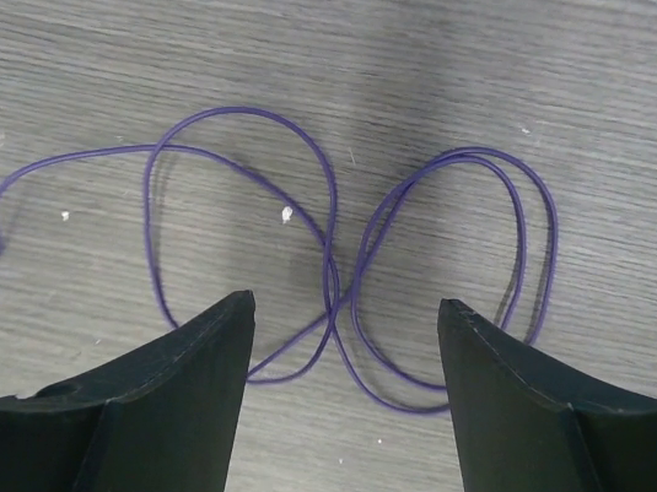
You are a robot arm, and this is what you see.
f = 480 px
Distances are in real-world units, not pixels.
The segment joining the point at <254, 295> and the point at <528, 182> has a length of 4.0 in.
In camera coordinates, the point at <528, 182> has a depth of 6.0 in.
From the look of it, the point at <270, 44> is 6.0 in from the camera.
